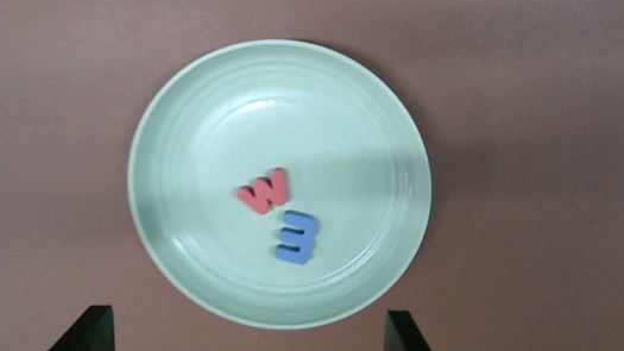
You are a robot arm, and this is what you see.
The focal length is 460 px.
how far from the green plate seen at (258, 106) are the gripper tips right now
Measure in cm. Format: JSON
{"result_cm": 17.7}

